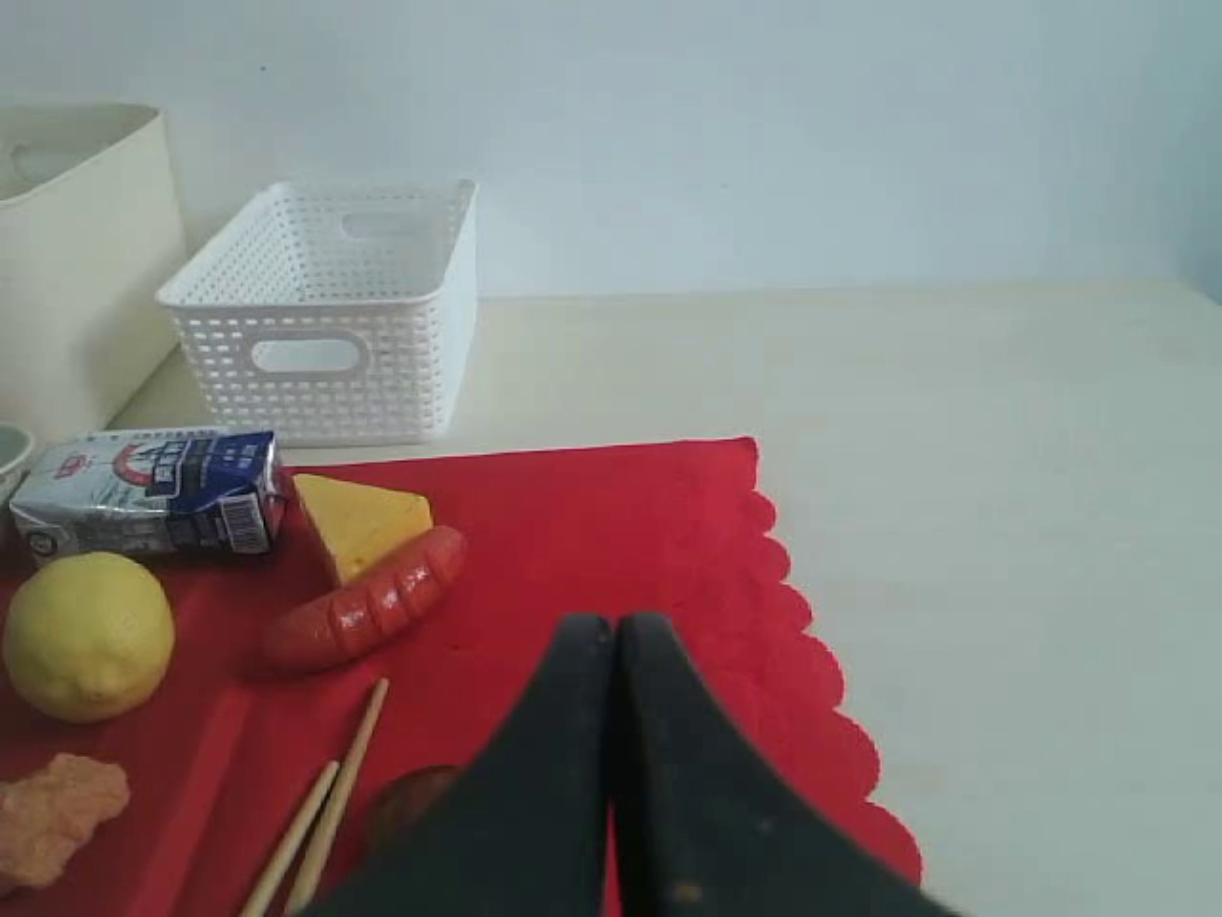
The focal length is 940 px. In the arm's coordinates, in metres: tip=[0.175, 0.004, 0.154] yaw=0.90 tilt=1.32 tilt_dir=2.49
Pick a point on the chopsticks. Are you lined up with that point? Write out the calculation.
Chopsticks: at (329, 824)
Where the gripper would land if lowered straight down: below the picture
Offset right in the picture: about -0.098 m
Offset up in the picture: about 0.100 m
Picture right, in the arm's axes = (cos(yaw), sin(yaw)) = (cos(0.90), sin(0.90)) = (0.622, 0.783)
Picture up, in the arm's axes = (-sin(yaw), cos(yaw)) = (-0.783, 0.622)
Move = offset right * picture right + offset up * picture up = -0.098 * (0.622, 0.783) + 0.100 * (-0.783, 0.622) = (-0.139, -0.015) m
Goal = tip + move = (0.175, 0.004) + (-0.139, -0.015) = (0.036, -0.011) m
Distance to move = sqrt((-0.139)^2 + (-0.015)^2) = 0.140 m
Lined up (within 0.02 m)? 0.140 >= 0.02, so no
